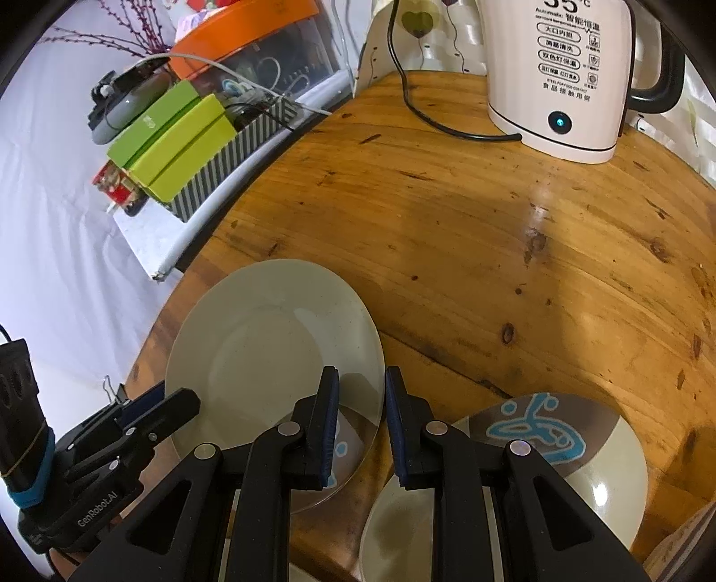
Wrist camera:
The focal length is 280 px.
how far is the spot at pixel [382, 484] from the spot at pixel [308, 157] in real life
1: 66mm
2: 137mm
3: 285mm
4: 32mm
3
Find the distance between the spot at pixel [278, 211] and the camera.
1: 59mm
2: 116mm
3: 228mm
3
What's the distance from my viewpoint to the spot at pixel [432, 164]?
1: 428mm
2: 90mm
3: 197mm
3
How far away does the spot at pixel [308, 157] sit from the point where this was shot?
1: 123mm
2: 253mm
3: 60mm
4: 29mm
2
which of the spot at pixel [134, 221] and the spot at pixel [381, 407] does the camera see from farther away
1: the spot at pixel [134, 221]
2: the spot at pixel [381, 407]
1
